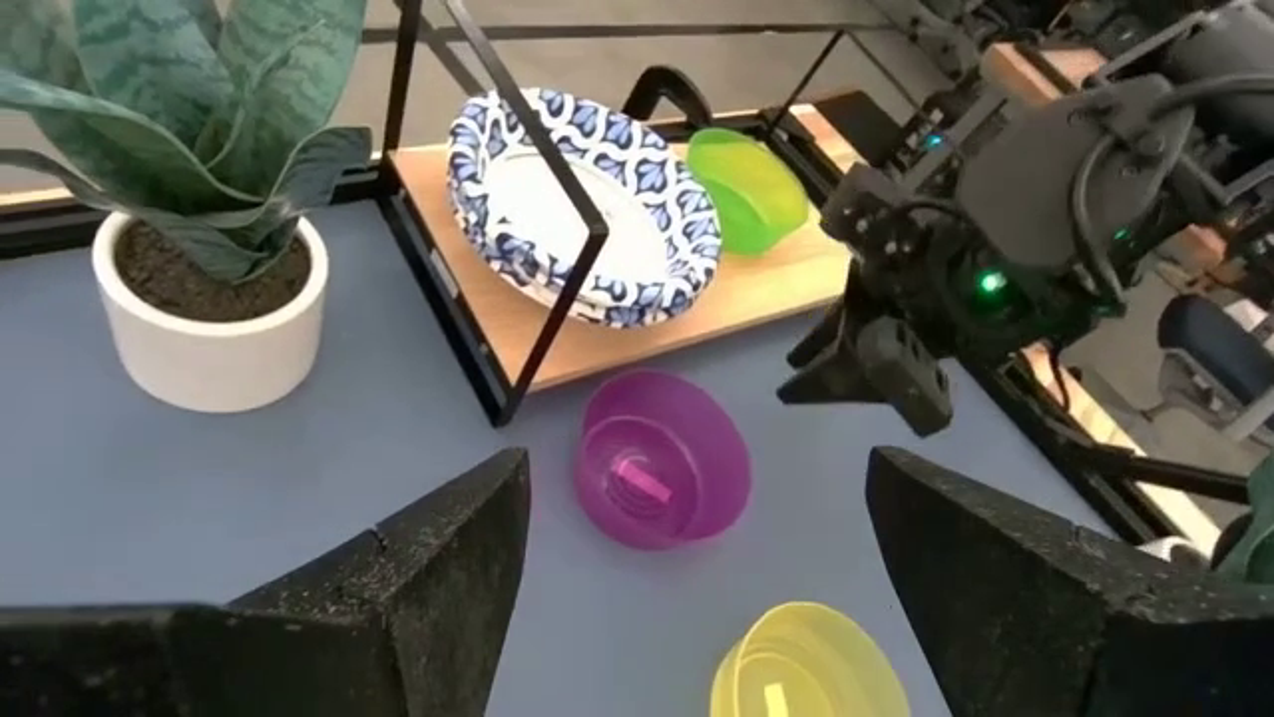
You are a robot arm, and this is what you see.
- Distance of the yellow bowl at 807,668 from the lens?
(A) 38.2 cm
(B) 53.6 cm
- A
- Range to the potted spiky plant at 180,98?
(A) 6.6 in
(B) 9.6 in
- B
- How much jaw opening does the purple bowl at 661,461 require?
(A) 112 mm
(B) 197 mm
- A
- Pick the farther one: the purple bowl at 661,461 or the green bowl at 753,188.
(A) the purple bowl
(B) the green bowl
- B
